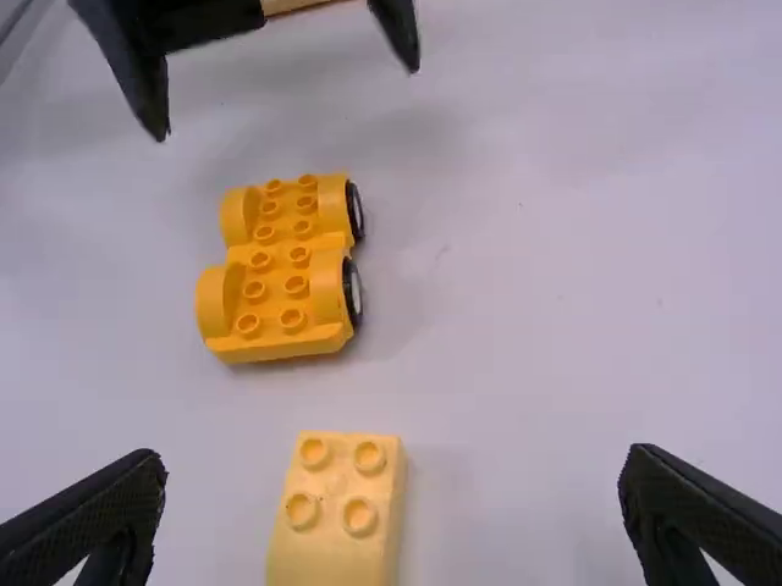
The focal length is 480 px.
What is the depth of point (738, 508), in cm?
6.6
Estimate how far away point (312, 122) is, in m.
0.31
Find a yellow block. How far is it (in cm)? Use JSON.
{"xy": [357, 482], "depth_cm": 13.7}
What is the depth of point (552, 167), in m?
0.24
